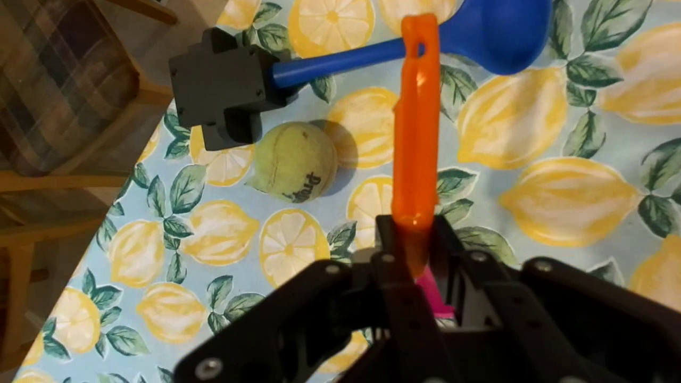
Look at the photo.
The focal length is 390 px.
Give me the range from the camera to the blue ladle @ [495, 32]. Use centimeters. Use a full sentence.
The estimated depth of the blue ladle @ [495, 32] from the camera is 28.3 cm.
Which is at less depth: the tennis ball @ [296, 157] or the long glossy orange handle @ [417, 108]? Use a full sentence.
Between the tennis ball @ [296, 157] and the long glossy orange handle @ [417, 108], the one more in the foreground is the long glossy orange handle.
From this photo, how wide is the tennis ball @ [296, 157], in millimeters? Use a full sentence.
The physical width of the tennis ball @ [296, 157] comes out to 64 mm.
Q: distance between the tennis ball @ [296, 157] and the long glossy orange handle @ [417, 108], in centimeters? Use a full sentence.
Going straight from the tennis ball @ [296, 157] to the long glossy orange handle @ [417, 108] covers 15.5 cm.
